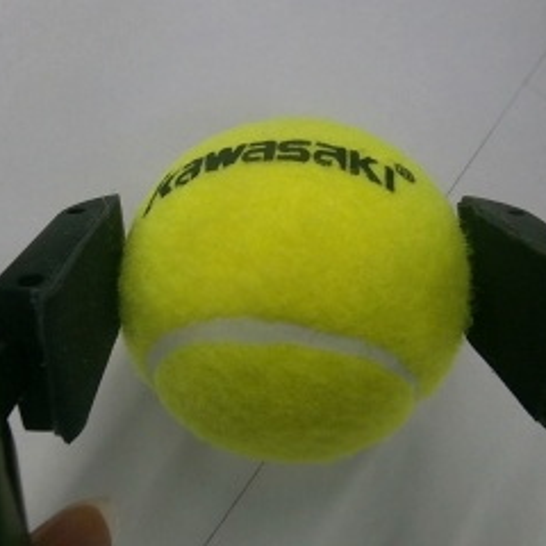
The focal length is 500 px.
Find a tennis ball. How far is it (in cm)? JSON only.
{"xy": [294, 274], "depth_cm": 7.6}
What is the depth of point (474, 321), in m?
0.101
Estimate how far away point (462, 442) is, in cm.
13.2
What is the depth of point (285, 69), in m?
0.154
